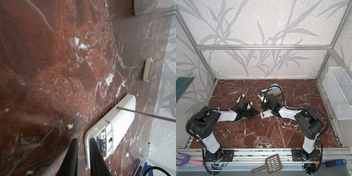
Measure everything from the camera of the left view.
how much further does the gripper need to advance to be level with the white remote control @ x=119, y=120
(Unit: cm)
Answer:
Roughly 4.6 cm
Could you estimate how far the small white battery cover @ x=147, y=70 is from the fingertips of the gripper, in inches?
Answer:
Roughly 9.8 in
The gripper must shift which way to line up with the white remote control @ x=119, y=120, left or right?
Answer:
Right
